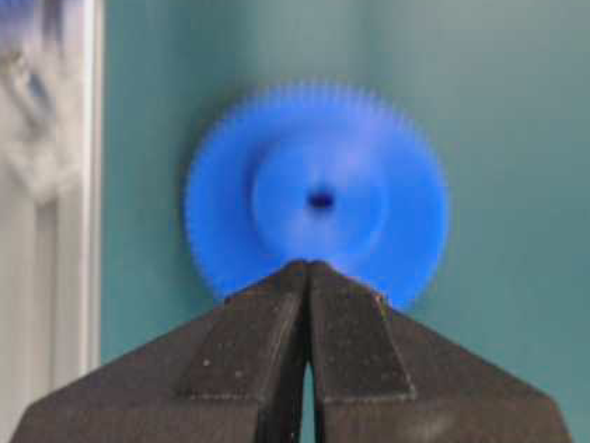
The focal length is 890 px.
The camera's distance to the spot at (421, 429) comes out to 9.0 centimetres.
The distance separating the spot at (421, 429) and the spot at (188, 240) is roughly 25.9 centimetres.
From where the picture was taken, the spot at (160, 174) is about 35.4 centimetres away.
